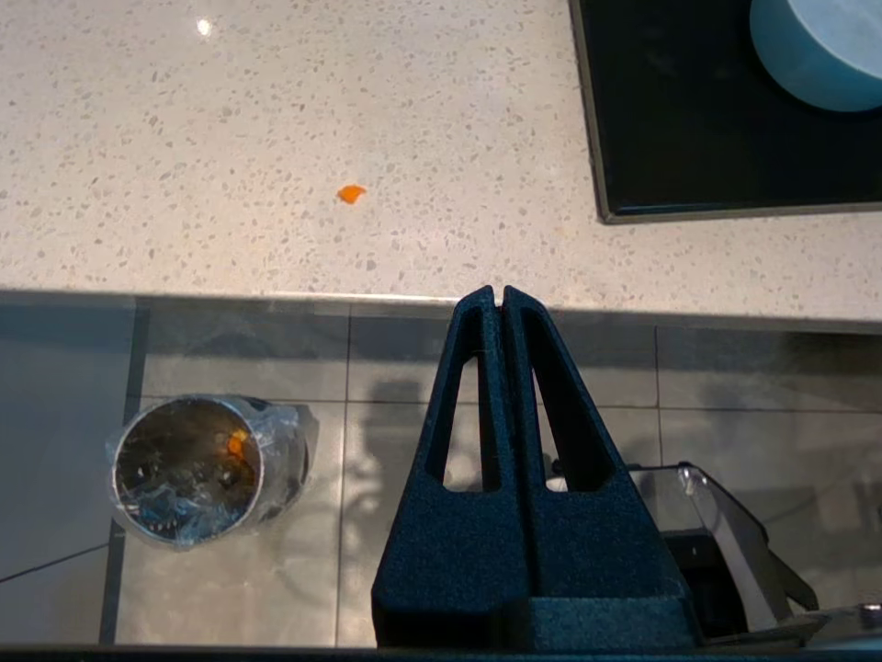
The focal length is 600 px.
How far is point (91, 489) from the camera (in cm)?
86.5
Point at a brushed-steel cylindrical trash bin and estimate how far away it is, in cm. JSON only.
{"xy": [208, 472], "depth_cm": 87.7}
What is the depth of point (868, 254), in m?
0.324
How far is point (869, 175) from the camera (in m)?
0.324
